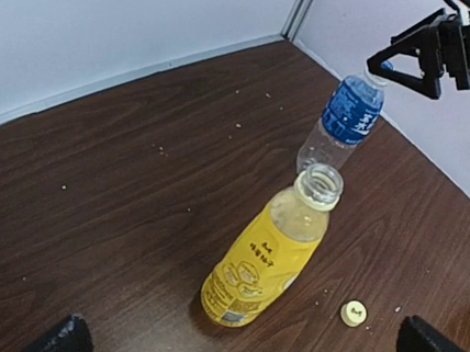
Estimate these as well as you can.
Reading the image line by line, starting at the top like a page of text, which of the yellow cap located at (354,314) or the blue-capped bottle located at (348,117) comes later?
The yellow cap.
If an object at the centre and the yellow cap located at (354,314) were listed from right to left, would the yellow cap located at (354,314) be listed before or after the centre object?
Before.
If you reflected this image in a mirror held along its bottom edge, would the reflection show the yellow cap located at (354,314) to the left or right of the yellow bottle located at (276,246)?
Right.
Looking at a see-through print of this image from behind, is the blue-capped bottle located at (348,117) to the left or right of the yellow bottle located at (276,246)?
Left.
Which border of the image, left or right, is farther from the blue-capped bottle located at (348,117)?
Left.
Starting at the camera, which would the arm touch after the longer straight move, the blue-capped bottle located at (348,117) or the yellow bottle located at (276,246)?
The blue-capped bottle.
